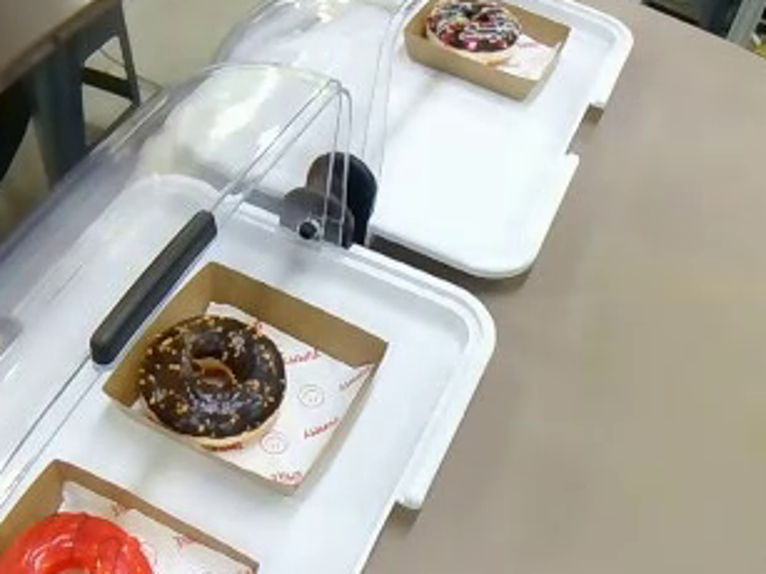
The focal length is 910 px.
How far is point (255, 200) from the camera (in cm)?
65.6
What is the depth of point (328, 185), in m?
0.612
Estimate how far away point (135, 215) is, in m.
0.421
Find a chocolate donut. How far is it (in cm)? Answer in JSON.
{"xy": [210, 380], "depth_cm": 55.7}
